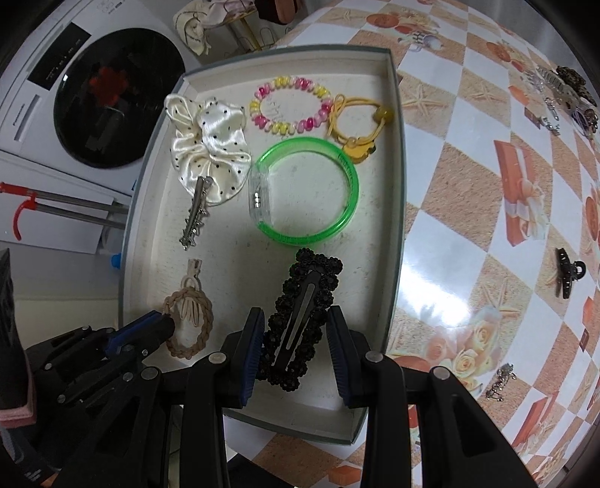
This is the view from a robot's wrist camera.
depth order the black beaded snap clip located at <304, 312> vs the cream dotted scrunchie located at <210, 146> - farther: The cream dotted scrunchie.
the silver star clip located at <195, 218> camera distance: 16.9 cm.
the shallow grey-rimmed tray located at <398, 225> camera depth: 11.6 cm.
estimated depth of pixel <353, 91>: 15.6 cm.
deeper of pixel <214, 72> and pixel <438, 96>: Pixel <214, 72>.
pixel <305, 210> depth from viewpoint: 15.7 cm.
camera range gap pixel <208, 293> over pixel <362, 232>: 2.5 cm.
